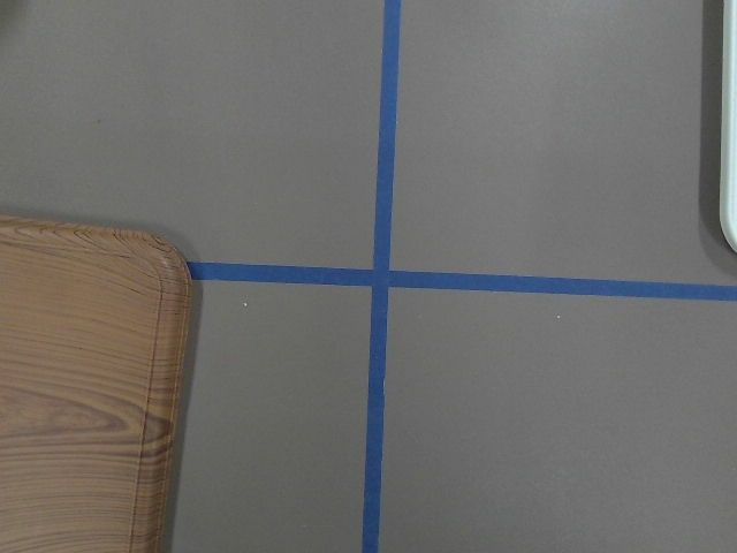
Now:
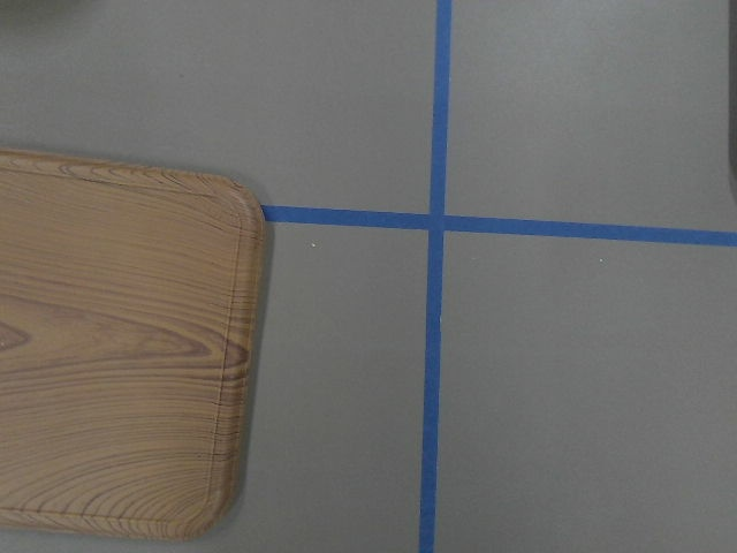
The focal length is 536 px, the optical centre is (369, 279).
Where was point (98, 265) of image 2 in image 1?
[3, 333]
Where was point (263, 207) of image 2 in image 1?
[189, 265]
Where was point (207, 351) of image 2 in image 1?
[124, 426]
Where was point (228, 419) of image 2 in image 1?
[149, 498]
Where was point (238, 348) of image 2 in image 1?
[159, 421]
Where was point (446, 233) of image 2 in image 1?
[390, 289]
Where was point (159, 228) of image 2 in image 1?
[71, 292]
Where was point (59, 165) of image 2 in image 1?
out of view
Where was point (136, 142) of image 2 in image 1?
[48, 194]
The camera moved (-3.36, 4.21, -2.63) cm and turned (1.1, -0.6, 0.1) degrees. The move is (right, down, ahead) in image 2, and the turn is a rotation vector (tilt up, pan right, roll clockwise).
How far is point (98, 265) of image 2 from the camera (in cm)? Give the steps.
Match in image 1: (3, 333)
Lens distortion: small
Without the rotation = (3, 333) rotated by (-1.1, 0.6, -0.1) degrees = (11, 344)
Disparity in x = 11 - 98 = -87 px
Pixels from centre = 11 - 369 = -358 px
Depth = (focal length * move right - pixels from centre * move ahead) / disparity = (536 * (-3.36) - (-358) * (-2.63)) / (-87) = (-1800.96 - 941.54) / (-87) = -2742.5 / (-87) = 31.5 cm
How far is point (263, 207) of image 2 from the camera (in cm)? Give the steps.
Match in image 1: (189, 265)
Lens distortion: small
Without the rotation = (189, 265) rotated by (-1.1, 0.6, -0.1) degrees = (195, 276)
Disparity in y = 276 - 207 = 69 px
Pixels from centre = 276 - 279 = -3 px
Depth = (focal length * move down - pixels from centre * move ahead) / disparity = (536 * 4.21 - (-3) * (-2.63)) / 69 = (2256.56 - 7.89) / 69 = 2248.67 / 69 = 32.6 cm
